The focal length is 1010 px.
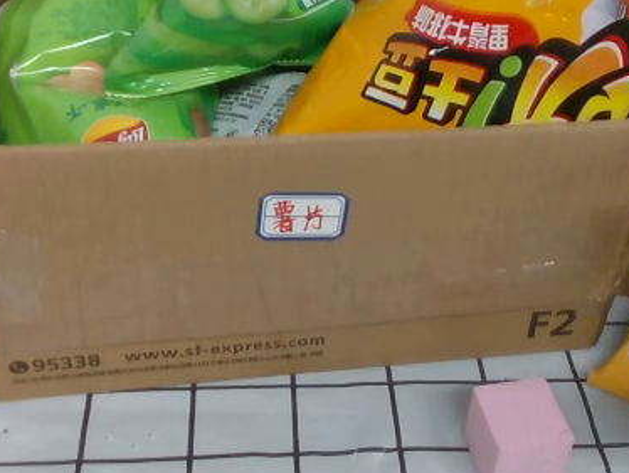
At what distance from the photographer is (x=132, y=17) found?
0.484 metres

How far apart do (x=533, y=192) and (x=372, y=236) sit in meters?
0.083

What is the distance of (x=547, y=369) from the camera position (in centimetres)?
56.4

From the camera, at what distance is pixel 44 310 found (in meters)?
0.469

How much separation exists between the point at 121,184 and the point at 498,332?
23.7cm

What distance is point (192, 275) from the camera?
0.472m

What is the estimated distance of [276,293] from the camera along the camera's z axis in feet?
1.631

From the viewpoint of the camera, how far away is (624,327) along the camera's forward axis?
0.585 meters

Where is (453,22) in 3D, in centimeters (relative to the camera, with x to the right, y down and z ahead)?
(6.2, -9.6, 45.1)

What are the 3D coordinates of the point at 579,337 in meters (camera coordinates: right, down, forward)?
(0.150, 0.057, 0.572)

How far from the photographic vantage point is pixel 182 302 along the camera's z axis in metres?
0.484

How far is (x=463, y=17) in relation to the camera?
1.473 feet

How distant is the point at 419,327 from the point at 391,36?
164 mm

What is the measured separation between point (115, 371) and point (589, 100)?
265 millimetres

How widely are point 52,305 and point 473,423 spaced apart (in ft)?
0.667

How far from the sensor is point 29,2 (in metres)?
0.492

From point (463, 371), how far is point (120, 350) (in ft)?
0.606

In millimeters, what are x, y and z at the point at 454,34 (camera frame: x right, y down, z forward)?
(63, -92, 453)
